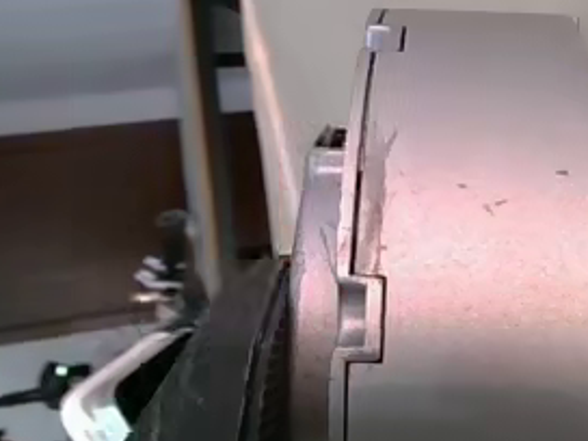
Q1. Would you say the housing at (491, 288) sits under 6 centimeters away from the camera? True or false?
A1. False

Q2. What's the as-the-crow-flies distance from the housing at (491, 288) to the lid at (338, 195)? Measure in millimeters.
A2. 18 millimeters

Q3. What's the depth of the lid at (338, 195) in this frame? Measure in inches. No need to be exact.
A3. 3 inches

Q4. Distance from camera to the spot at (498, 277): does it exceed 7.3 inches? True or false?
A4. False

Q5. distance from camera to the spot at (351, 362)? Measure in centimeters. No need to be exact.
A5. 8 centimeters

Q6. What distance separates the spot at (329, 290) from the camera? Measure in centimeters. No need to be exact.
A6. 8 centimeters

